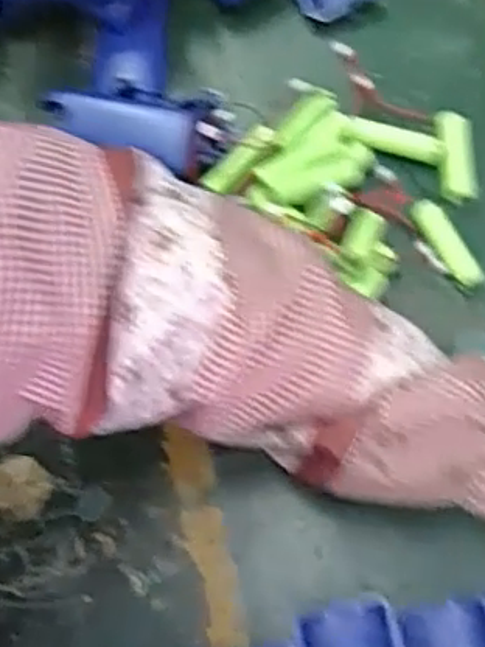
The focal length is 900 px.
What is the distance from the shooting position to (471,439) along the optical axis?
0.37 meters

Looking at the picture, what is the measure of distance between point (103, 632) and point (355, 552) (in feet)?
0.42

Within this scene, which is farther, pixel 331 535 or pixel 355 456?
pixel 331 535

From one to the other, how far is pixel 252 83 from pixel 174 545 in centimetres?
28.1

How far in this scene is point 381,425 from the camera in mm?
365

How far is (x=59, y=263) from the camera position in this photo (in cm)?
32.0

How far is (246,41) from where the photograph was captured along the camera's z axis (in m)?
0.55

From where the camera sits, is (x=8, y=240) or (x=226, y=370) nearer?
(x=8, y=240)

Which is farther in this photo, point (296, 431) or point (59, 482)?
point (59, 482)

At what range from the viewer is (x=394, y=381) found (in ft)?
1.21

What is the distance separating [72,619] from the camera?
442mm

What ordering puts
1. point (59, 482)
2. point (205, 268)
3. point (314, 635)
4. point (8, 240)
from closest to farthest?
point (8, 240)
point (205, 268)
point (314, 635)
point (59, 482)

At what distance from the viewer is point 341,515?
17.97 inches

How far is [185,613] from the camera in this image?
1.435 ft

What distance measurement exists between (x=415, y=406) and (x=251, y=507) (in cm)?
12.9

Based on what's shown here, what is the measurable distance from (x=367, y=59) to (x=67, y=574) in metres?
0.33

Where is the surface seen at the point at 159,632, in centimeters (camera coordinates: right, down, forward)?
(-4.0, 14.9, 43.5)

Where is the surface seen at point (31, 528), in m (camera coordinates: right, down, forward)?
(-0.107, 0.104, 0.461)

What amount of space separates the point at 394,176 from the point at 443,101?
5.7 cm

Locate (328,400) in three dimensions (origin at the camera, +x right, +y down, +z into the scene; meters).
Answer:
(0.035, 0.031, 0.366)

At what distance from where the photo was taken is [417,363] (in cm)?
37.3

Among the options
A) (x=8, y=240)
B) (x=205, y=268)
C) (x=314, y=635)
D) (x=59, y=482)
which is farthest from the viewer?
(x=59, y=482)

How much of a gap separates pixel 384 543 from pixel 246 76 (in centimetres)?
29.2
